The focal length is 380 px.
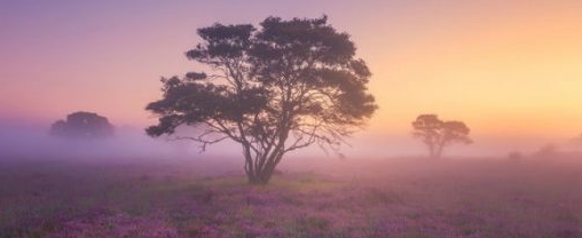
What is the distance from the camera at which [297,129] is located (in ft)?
86.1

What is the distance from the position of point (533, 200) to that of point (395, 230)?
11.2 meters

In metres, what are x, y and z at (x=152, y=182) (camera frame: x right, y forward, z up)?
(-10.53, 27.50, -4.81)

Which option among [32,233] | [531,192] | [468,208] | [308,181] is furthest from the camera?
[308,181]

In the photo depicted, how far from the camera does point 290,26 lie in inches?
895

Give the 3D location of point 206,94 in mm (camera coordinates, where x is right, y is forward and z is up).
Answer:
(-5388, 23484, 1564)

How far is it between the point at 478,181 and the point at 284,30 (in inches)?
758

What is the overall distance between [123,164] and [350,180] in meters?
36.7

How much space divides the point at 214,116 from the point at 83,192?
931cm

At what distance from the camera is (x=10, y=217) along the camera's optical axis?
1223 cm

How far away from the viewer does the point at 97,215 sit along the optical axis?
12972 millimetres

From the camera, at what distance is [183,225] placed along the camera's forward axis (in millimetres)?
11946

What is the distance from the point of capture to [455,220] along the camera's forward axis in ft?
47.5

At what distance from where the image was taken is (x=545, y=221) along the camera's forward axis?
14678 mm

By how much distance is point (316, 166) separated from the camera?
61799 millimetres

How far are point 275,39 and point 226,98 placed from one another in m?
4.73

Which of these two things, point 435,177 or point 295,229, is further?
point 435,177

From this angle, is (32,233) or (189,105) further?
(189,105)

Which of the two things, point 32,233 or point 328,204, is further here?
point 328,204

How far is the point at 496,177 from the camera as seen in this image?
33001 millimetres

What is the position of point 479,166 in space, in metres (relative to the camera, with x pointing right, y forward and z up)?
(22.26, 48.83, -5.78)

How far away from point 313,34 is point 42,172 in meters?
32.0

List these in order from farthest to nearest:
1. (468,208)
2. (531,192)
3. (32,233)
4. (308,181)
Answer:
(308,181)
(531,192)
(468,208)
(32,233)
